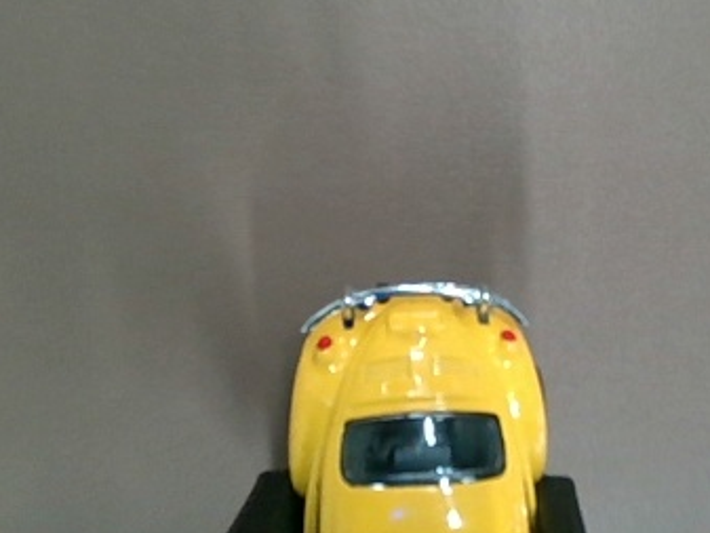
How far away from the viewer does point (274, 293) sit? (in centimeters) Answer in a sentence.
The distance from the camera to point (274, 293) is 18.7 centimeters.
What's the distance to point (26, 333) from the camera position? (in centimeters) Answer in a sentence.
In this image, the depth of point (26, 333) is roughly 19.1 centimeters.
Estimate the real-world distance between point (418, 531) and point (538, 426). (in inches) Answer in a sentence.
In the real scene, point (418, 531) and point (538, 426) are separated by 1.2 inches, point to point.
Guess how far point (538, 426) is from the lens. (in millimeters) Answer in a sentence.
Looking through the camera, point (538, 426) is about 151 millimeters away.
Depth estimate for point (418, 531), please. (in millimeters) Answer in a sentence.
Point (418, 531) is at a depth of 138 millimeters.
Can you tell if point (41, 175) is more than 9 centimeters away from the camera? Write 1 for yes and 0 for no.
1
